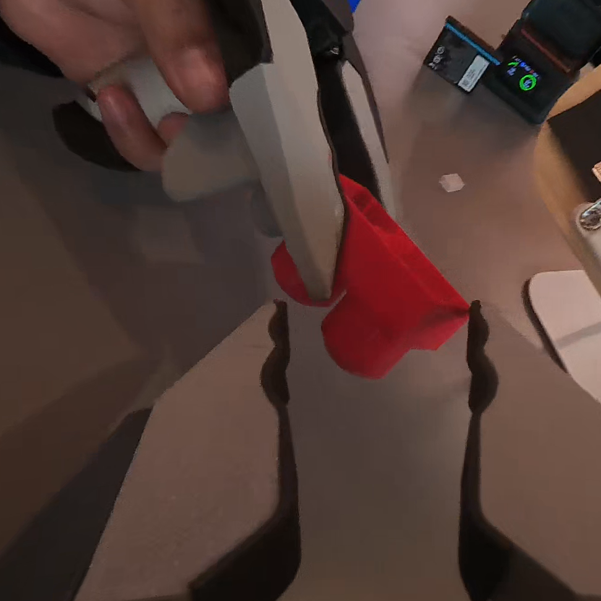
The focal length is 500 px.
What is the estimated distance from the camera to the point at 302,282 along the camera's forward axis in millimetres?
157

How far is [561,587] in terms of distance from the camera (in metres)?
0.055

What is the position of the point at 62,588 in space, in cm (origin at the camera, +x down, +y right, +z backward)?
(3.7, -2.9, -6.5)

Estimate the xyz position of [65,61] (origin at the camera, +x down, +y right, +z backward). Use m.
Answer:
(-0.090, -0.087, -0.222)

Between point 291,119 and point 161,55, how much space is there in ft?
0.159

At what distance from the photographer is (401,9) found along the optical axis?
0.483 metres

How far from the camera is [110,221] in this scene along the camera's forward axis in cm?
24.3

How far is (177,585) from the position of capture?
63 millimetres

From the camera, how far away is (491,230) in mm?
348

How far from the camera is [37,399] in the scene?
19.1cm

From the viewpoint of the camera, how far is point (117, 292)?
224 millimetres

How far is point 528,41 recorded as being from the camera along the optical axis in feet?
1.406

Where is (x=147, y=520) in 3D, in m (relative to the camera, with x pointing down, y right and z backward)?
(0.032, -0.021, -0.073)
